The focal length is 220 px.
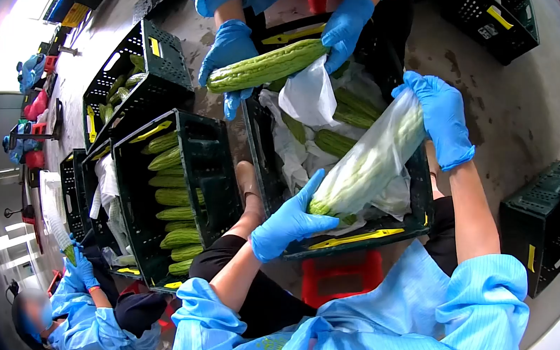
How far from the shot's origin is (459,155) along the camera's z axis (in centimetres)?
20.0

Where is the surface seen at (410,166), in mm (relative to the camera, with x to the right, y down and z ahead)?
(371, -29, 544)

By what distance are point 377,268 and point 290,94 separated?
0.61 m

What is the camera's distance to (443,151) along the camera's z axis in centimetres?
22.1

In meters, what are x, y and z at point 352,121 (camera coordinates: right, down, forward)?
(0.215, -0.162, 0.613)

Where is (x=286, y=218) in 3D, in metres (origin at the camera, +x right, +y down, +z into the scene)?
(0.011, 0.070, 0.349)

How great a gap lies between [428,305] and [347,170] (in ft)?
0.97

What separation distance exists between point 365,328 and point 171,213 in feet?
2.56

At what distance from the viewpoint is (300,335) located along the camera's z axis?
0.713 ft

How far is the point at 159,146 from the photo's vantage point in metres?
0.71

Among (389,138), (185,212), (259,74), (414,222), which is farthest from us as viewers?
(185,212)

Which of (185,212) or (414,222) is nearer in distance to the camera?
(414,222)

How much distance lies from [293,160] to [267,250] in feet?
1.01

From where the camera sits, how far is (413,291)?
306mm

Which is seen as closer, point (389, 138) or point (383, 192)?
point (389, 138)

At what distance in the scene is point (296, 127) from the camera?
0.63m

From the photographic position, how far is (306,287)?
2.106 ft

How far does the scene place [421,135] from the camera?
253 mm

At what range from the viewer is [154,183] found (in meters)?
0.81

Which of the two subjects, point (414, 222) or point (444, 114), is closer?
point (444, 114)

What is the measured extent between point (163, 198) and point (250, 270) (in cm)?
65.0

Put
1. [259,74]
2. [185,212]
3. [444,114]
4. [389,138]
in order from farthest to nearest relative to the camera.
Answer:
[185,212]
[259,74]
[389,138]
[444,114]

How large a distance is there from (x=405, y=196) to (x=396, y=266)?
0.780 feet
